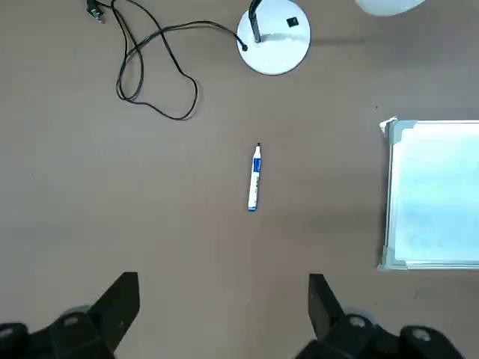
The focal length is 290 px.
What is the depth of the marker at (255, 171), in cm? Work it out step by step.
Physical size: about 13.7 cm
Opposite edges: (252, 211), (258, 142)
Apparent size = sqrt((258 - 252)^2 + (211 - 142)^2) = 69 px
Distance = focal length * physical size / apparent size = 290 * 13.7 / 69 = 57.6 cm
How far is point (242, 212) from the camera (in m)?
0.60
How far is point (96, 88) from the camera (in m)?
0.59
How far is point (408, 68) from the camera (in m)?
0.55
